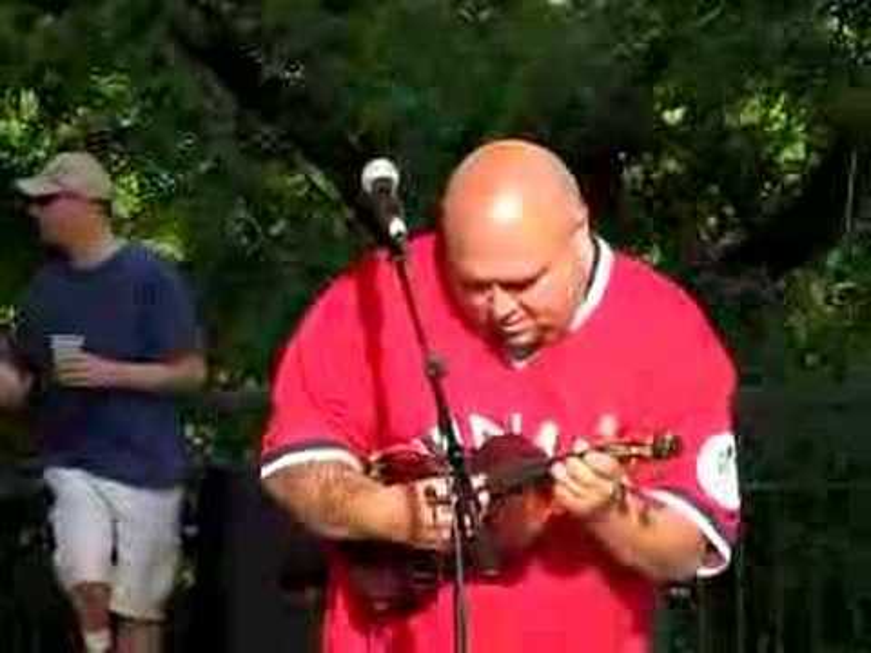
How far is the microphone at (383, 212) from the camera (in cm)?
532.9
